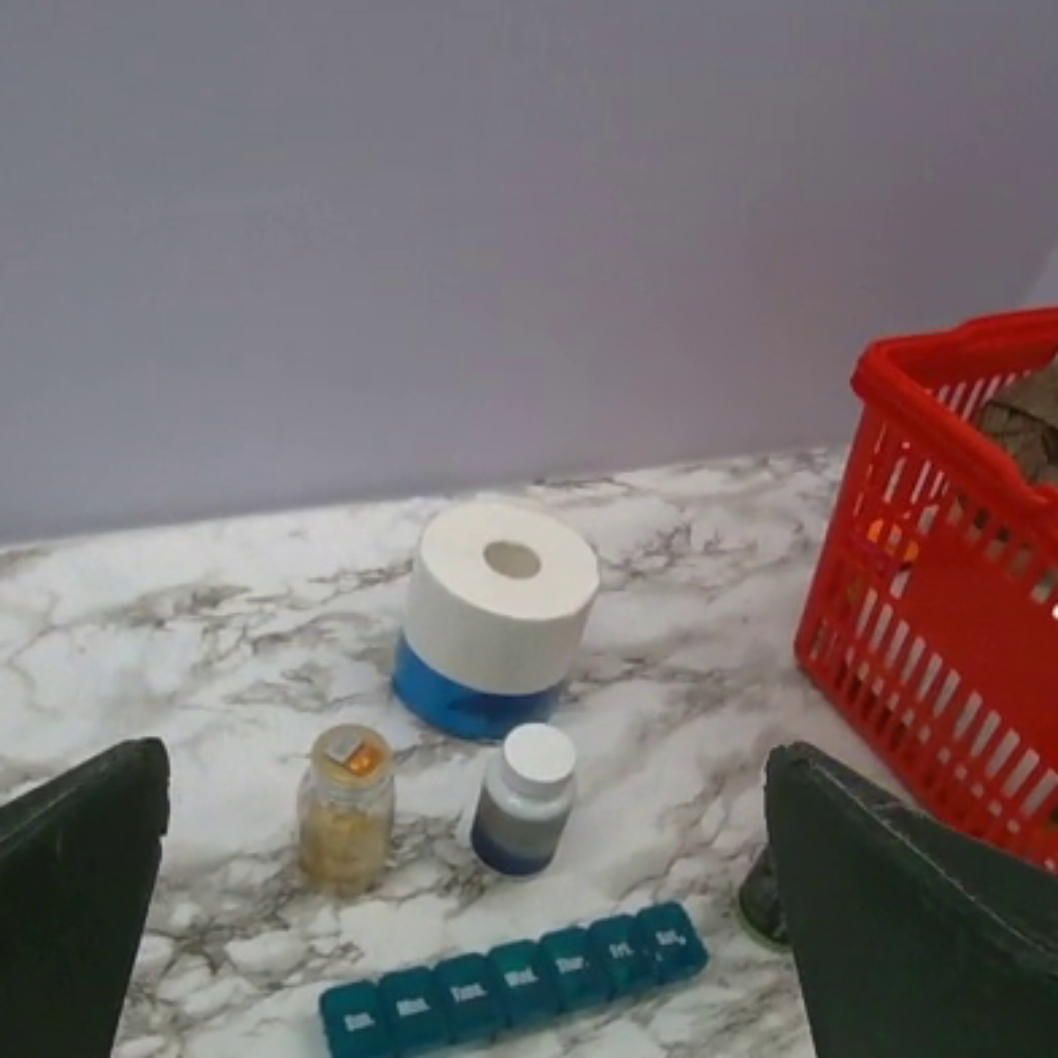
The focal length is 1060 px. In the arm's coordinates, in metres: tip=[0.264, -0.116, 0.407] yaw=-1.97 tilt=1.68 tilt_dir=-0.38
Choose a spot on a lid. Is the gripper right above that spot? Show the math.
Lid: at (541, 751)
Going straight down, the gripper lands: below the image
Offset right in the image ≈ 0.077 m
Offset up in the image ≈ 0.260 m
Image right, in the arm's axes = (cos(yaw), sin(yaw)) = (cos(-1.97), sin(-1.97)) = (-0.389, -0.921)
Image up, in the arm's axes = (-sin(yaw), cos(yaw)) = (0.921, -0.389)
Move = offset right × image right + offset up × image up = 0.077 × (-0.389, -0.921) + 0.260 × (0.921, -0.389) = (0.210, -0.172) m
Goal = tip + move = (0.264, -0.116) + (0.210, -0.172) = (0.474, -0.288) m
Distance to move = √(0.210² + (-0.172)²) = 0.271 m
Lined up (within 0.02 m)? 0.271 ≥ 0.02, so no
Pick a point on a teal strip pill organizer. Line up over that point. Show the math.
Teal strip pill organizer: at (398, 1018)
Going straight down, the gripper lands: below the image
Offset right in the image ≈ 0.019 m
Offset up in the image ≈ 0.141 m
Image right, in the arm's axes = (cos(yaw), sin(yaw)) = (cos(-1.97), sin(-1.97)) = (-0.389, -0.921)
Image up, in the arm's axes = (-sin(yaw), cos(yaw)) = (0.921, -0.389)
Move = offset right × image right + offset up × image up = 0.019 × (-0.389, -0.921) + 0.141 × (0.921, -0.389) = (0.122, -0.072) m
Goal = tip + move = (0.264, -0.116) + (0.122, -0.072) = (0.386, -0.188) m
Distance to move = √(0.122² + (-0.072)²) = 0.142 m
Lined up before moving (within 0.02 m)? 0.142 ≥ 0.02, so no
